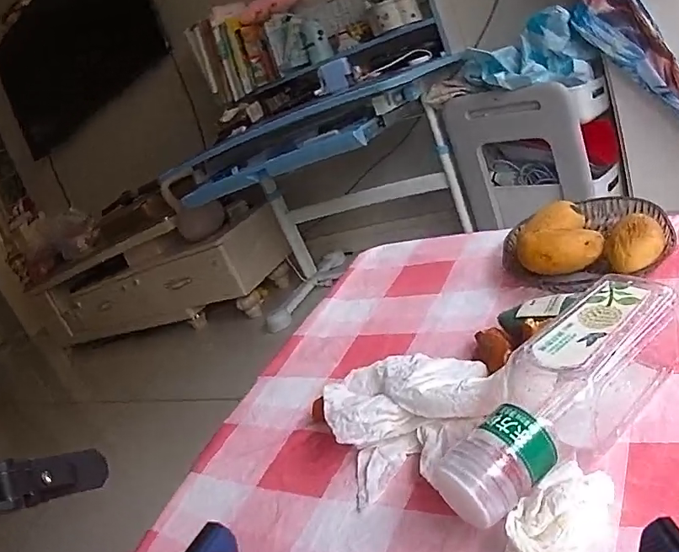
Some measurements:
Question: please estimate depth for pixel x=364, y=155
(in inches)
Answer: It's about 64.6 in away.

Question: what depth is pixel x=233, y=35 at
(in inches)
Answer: Estimated at 57.3 in.

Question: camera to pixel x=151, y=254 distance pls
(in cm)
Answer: Maybe 186.2 cm.

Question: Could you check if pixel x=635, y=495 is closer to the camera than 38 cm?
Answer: yes

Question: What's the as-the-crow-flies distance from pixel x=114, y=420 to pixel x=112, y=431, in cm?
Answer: About 6.6 cm, straight-line.

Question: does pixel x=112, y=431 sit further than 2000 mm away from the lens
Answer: no

